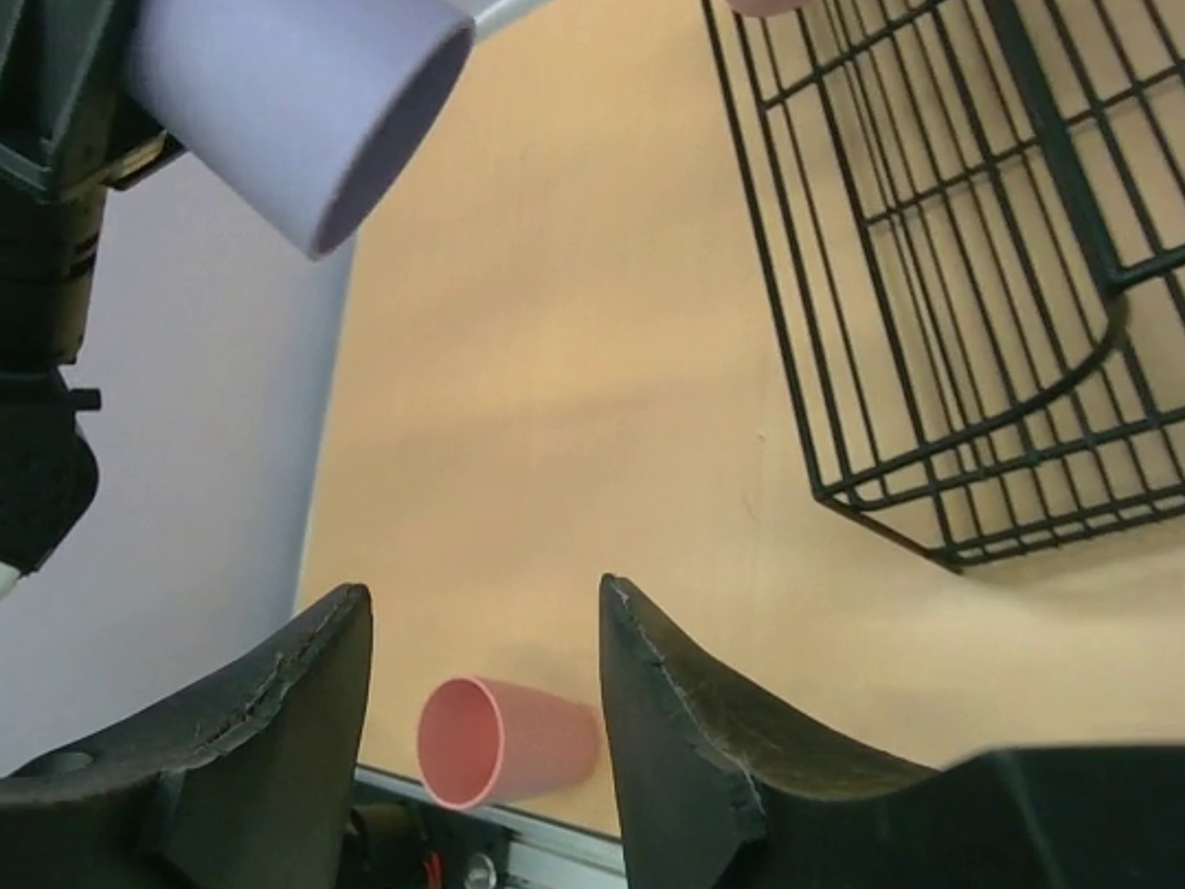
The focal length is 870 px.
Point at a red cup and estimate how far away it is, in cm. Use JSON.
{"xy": [472, 743], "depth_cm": 55.7}
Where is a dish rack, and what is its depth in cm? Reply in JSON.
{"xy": [975, 134], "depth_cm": 47.0}
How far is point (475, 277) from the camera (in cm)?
77.6
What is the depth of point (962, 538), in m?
0.442
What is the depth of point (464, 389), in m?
0.751
